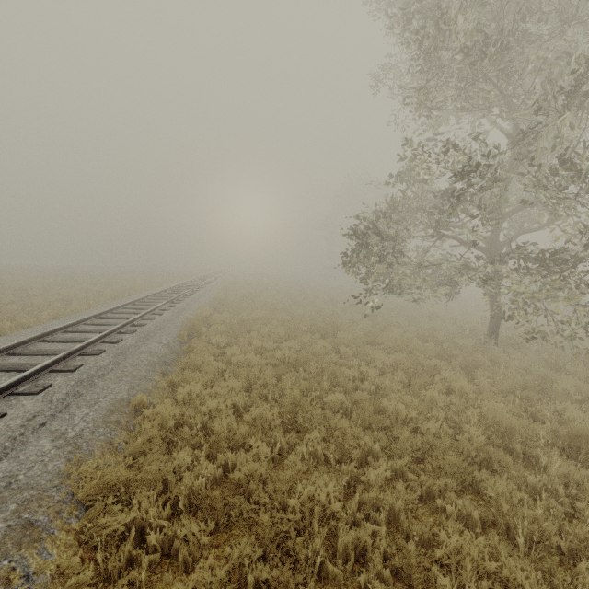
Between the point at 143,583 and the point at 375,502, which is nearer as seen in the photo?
the point at 143,583

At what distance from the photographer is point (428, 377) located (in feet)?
27.5

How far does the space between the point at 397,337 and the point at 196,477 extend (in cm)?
1045

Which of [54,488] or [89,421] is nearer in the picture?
[54,488]

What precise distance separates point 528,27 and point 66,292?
2433 cm

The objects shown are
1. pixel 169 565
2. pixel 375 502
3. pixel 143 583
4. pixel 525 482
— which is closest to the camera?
pixel 143 583

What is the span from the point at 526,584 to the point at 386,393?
4.45 meters

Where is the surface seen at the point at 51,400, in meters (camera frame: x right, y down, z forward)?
(-4.30, 1.88, 5.20)

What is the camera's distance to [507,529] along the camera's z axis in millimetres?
3801

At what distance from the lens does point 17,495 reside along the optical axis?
336 cm

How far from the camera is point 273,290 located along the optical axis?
27.6 m

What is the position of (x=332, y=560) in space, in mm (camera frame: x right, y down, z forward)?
(421, 2937, 3246)

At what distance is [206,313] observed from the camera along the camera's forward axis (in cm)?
1288

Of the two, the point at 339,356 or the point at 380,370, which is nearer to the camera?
the point at 380,370

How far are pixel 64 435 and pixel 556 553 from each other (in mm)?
6656

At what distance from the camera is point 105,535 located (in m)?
3.16

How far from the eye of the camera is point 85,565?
120 inches

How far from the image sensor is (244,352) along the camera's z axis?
9.62 m

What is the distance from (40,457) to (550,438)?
27.1 feet

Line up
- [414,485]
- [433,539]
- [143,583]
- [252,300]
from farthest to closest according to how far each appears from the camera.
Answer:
[252,300]
[414,485]
[433,539]
[143,583]

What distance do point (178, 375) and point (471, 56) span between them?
34.1ft
